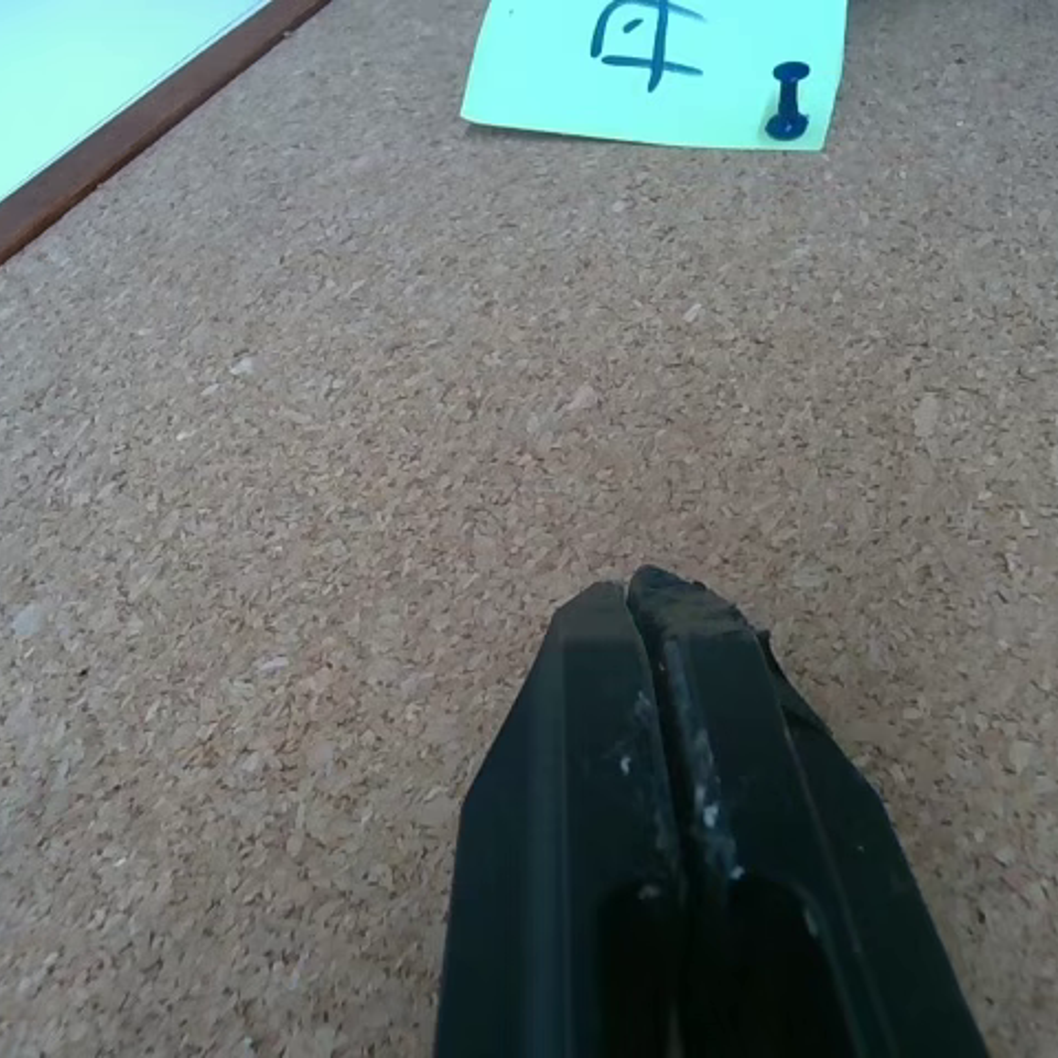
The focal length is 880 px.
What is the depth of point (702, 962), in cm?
6.0
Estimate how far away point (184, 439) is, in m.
0.141
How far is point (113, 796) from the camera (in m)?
0.104
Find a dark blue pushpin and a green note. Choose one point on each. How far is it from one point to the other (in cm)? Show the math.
Dark blue pushpin: pixel (790, 122), depth ≈ 17.2 cm
Green note: pixel (646, 71), depth ≈ 19.2 cm
Gap across the image ≈ 3.4 cm
Depth gap = 19.2 - 17.2 = 2.0 cm
Straight-line distance = sqrt(gap across the image^2 + depth gap^2) = sqrt(3.4^2 + 2.0^2) = 3.9 cm
